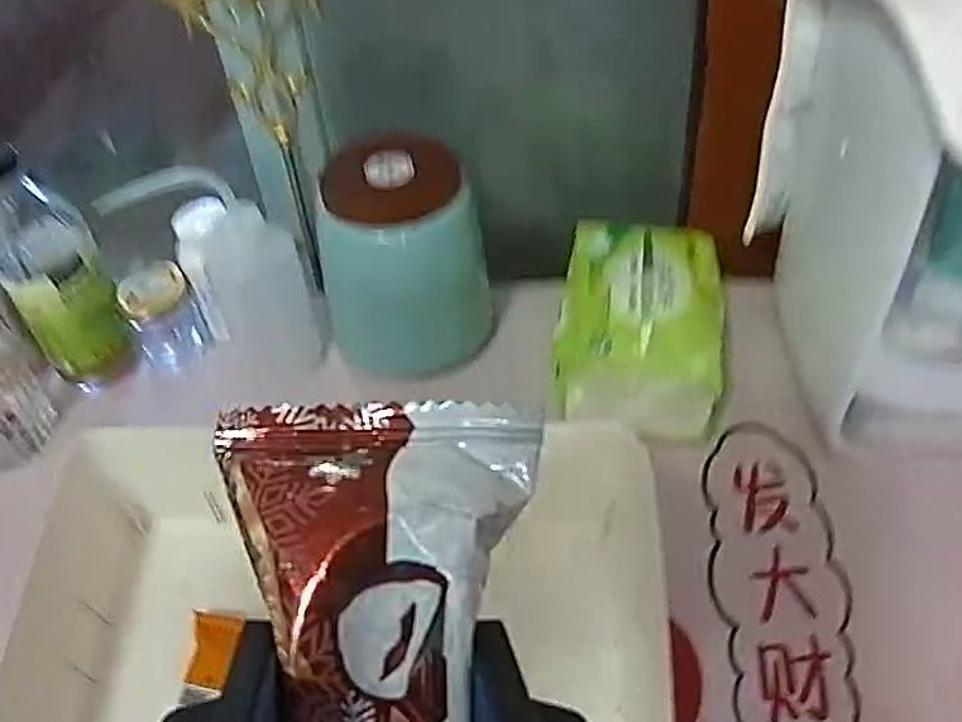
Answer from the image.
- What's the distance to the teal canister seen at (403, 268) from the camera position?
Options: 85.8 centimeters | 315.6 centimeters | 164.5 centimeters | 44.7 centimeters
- 44.7 centimeters
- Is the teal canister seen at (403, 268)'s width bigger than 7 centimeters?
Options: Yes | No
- Yes
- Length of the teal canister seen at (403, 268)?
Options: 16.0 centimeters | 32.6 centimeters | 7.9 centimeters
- 16.0 centimeters
